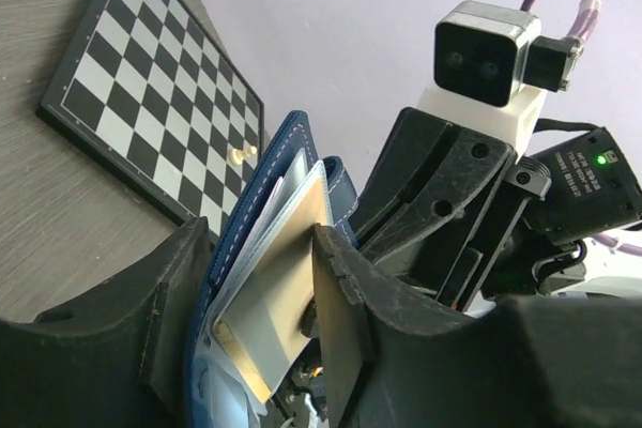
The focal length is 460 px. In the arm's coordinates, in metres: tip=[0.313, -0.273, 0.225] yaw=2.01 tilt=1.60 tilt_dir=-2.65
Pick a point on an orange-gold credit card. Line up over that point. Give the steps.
Orange-gold credit card: pixel (285, 273)
Where the gripper would land: (256, 228)
Gap right in the image ~ 0.009 m
Gap up in the image ~ -0.013 m
Image right, in the arm's axes = (cos(yaw), sin(yaw)) = (cos(2.01), sin(2.01)) = (-0.425, 0.905)
Image up, in the arm's axes = (-sin(yaw), cos(yaw)) = (-0.905, -0.425)
Move = gap right * image right + gap up * image up = 0.009 * (-0.425, 0.905) + (-0.013) * (-0.905, -0.425) = (0.008, 0.014) m
Goal = tip + move = (0.313, -0.273) + (0.008, 0.014) = (0.321, -0.259) m
Length of the move = sqrt(0.008**2 + 0.014**2) = 0.016 m
Lined up already (within 0.02 m)? 0.016 < 0.02, so yes
